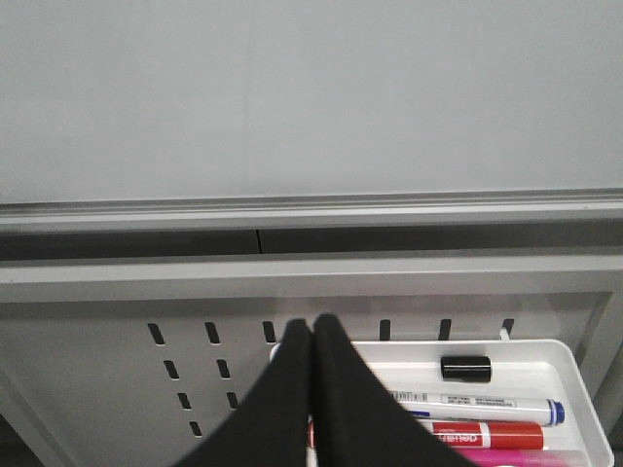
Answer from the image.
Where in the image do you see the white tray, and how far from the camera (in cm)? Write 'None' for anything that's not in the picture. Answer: (573, 390), 30.9 cm
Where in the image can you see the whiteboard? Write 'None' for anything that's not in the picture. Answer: (292, 96)
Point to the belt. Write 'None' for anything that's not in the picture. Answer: None
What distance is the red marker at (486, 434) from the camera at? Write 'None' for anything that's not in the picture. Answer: about 28.7 cm
